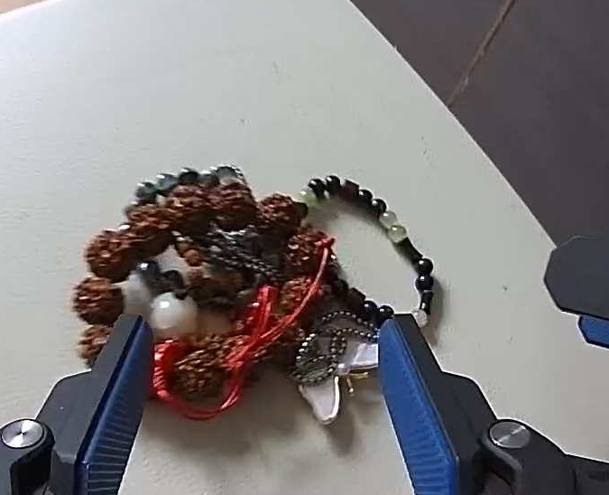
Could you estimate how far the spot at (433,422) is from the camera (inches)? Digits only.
3.4
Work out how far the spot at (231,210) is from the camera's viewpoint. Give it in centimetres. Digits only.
20.6
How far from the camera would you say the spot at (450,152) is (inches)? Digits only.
10.7
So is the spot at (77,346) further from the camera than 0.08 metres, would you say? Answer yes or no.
Yes.
